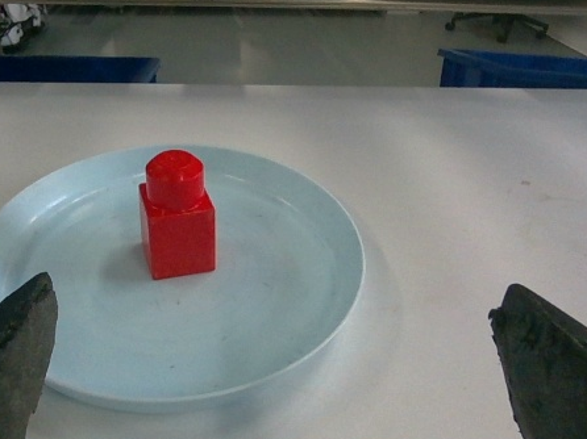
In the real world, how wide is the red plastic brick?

approximately 34 mm

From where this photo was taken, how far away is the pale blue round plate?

approximately 253 mm

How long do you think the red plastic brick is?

approximately 63 mm

